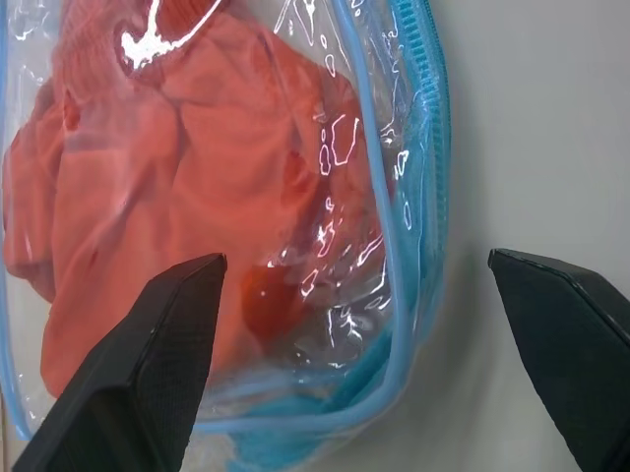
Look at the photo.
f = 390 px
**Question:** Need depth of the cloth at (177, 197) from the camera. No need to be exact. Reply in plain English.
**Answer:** From the viewpoint of this photo, the cloth at (177, 197) is 146 mm away.

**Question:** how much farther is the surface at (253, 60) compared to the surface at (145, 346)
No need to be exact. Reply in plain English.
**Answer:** The depth of the surface at (253, 60) minus the depth of the surface at (145, 346) comes out to 81 mm.

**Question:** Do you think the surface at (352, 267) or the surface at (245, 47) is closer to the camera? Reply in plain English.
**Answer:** Of the surface at (352, 267) and the surface at (245, 47), the shallower in depth is the surface at (352, 267).

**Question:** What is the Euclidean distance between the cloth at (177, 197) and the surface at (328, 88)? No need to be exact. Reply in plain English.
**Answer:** The cloth at (177, 197) and the surface at (328, 88) sit about 69 mm from each other.

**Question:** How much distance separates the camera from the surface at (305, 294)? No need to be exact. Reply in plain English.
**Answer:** The depth of the surface at (305, 294) is 114 mm.

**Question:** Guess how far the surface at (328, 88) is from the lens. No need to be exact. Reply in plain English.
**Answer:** From the viewpoint of this photo, the surface at (328, 88) is 122 mm away.

